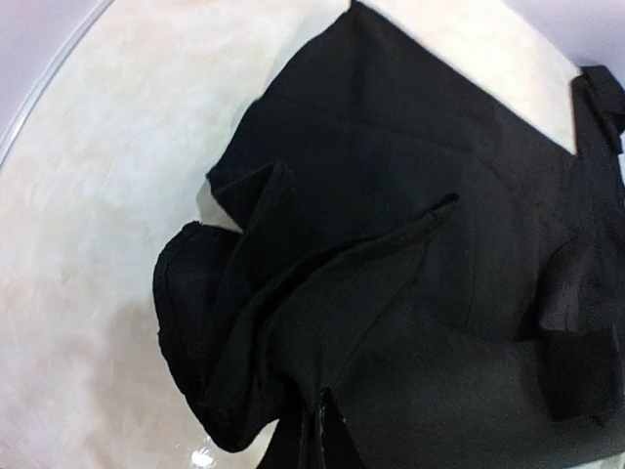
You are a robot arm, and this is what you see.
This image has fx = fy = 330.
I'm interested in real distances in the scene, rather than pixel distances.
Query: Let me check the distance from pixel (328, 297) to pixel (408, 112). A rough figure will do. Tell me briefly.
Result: Approximately 16 centimeters.
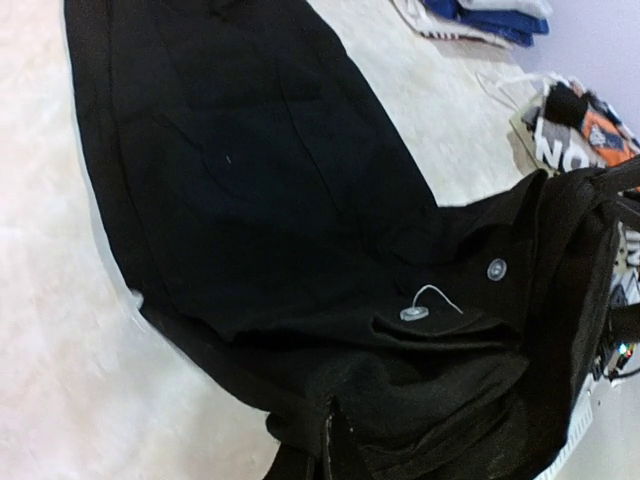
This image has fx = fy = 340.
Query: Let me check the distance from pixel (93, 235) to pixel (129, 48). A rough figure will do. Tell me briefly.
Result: Approximately 17 centimeters.
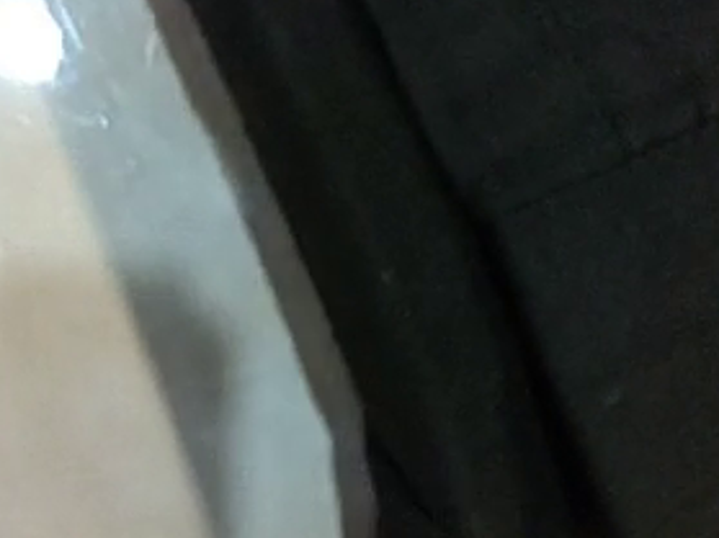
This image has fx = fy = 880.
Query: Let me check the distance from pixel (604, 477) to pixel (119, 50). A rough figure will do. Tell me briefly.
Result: Approximately 8 centimeters.
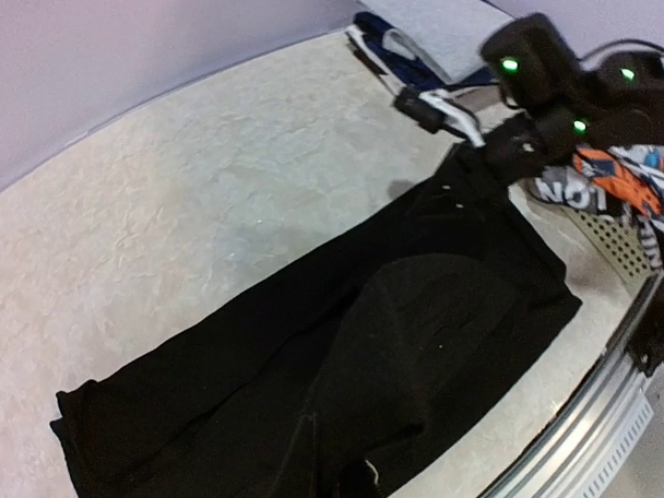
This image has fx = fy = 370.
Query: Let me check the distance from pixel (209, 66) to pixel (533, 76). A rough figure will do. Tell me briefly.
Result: Approximately 51 centimeters.
